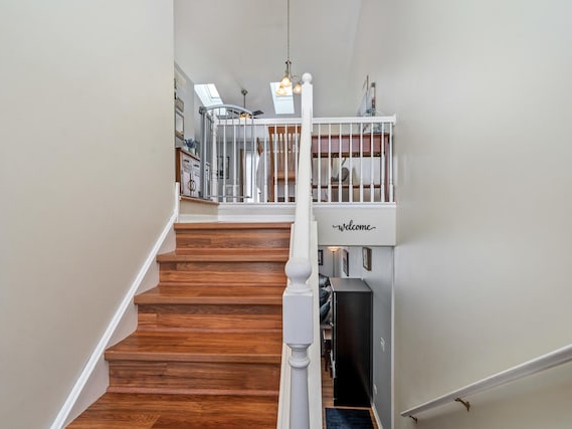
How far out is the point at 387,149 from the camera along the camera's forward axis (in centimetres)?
305

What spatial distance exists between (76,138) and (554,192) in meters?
1.80

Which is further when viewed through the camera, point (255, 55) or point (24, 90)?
point (255, 55)

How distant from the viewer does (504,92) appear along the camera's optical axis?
3.74 feet

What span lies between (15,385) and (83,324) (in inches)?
13.1

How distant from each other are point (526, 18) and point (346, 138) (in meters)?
2.17

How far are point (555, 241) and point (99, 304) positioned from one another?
1.84 meters

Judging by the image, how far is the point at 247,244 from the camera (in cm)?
223

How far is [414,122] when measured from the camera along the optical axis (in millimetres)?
2255

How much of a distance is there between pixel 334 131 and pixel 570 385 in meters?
5.65

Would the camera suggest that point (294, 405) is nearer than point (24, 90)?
Yes

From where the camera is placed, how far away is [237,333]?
1.60 m

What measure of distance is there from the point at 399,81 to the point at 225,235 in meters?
2.04

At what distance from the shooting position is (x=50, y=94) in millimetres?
1213

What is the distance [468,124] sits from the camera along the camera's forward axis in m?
1.40

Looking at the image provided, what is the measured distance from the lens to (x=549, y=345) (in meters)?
0.93

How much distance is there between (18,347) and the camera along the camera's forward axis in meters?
1.06

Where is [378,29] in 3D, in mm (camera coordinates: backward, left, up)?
(-3597, -1113, 2214)

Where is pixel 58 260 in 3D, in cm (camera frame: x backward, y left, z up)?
(-123, 89, -18)

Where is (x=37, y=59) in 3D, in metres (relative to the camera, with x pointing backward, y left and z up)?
(-1.16, 0.91, 0.57)

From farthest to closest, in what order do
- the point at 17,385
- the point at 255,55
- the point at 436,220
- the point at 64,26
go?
the point at 255,55, the point at 436,220, the point at 64,26, the point at 17,385

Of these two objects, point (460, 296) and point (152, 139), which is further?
point (152, 139)

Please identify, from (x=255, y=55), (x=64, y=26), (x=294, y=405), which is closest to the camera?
(x=294, y=405)
